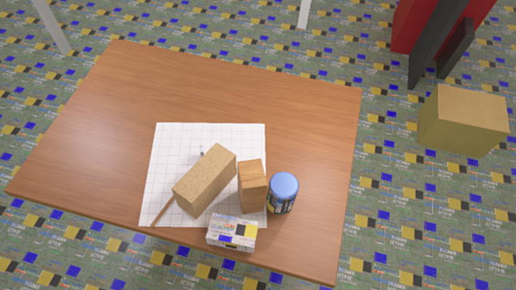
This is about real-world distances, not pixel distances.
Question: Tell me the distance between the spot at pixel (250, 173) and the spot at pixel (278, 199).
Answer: About 10 cm.

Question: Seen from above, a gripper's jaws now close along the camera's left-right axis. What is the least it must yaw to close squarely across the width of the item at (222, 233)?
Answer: About 83 deg.

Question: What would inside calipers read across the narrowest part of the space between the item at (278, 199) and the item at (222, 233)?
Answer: About 6 cm.

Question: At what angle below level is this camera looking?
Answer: About 55 deg.

